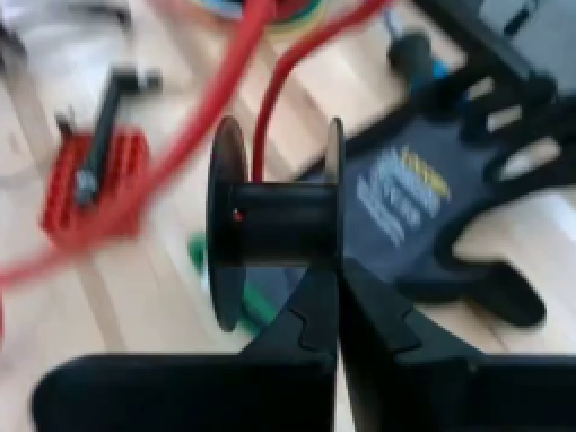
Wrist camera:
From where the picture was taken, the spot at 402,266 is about 20.3cm away.
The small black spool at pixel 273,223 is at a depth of 11.6cm.
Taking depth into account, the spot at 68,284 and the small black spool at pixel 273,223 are 13.8cm apart.
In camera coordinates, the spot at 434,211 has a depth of 21.2cm.
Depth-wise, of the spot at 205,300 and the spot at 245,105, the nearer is the spot at 205,300.
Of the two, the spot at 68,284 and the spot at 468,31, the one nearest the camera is the spot at 68,284.
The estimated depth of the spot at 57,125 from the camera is 24.1cm.
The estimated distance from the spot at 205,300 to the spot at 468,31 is 28.1cm.
